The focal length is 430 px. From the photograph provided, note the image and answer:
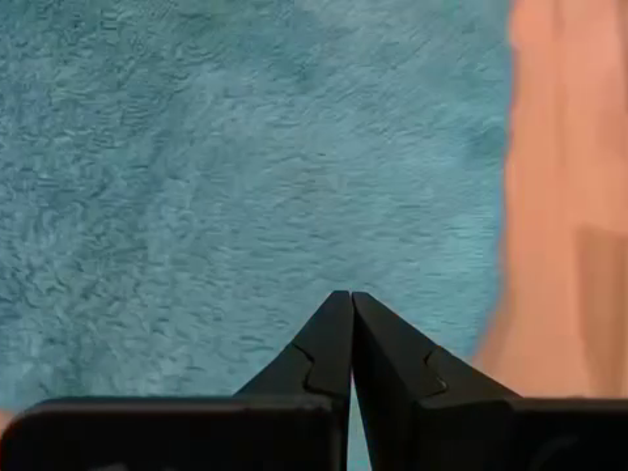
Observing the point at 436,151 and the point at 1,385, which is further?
the point at 436,151

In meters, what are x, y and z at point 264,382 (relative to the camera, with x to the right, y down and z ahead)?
(-0.007, 0.021, 0.061)

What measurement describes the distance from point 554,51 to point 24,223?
0.857ft

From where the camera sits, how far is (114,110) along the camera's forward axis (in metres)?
0.163

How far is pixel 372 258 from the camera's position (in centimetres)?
17.3

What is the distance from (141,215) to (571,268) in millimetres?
188

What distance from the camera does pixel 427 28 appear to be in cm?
20.9

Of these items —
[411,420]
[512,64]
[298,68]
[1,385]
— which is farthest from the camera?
[512,64]

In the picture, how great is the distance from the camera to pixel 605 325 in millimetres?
192

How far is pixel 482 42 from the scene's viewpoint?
0.216 metres

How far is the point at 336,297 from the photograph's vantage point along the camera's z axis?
10.1 centimetres

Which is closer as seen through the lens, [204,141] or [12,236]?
[12,236]

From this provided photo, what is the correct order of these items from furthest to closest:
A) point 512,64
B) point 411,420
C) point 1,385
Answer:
point 512,64
point 1,385
point 411,420

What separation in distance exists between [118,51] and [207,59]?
34 mm

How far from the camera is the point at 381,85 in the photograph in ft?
0.637

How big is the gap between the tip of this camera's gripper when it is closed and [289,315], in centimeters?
5.5

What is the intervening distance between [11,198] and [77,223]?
23 millimetres

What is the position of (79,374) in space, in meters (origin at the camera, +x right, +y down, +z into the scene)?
(-0.077, 0.046, 0.138)

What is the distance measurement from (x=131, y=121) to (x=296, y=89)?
0.068m

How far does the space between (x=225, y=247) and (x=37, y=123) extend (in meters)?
0.082

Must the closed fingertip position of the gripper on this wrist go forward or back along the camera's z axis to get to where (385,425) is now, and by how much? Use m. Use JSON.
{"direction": "back", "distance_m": 0.037}

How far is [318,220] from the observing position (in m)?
0.171

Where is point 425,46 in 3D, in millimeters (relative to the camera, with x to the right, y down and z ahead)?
(55, -92, 206)

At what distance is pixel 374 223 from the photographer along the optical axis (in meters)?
0.177

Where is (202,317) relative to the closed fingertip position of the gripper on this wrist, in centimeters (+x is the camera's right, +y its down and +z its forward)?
(-5.1, 0.9, 4.3)

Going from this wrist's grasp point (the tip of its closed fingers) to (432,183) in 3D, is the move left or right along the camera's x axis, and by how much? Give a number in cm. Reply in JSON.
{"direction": "right", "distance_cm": 4.1}

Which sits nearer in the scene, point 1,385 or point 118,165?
point 1,385
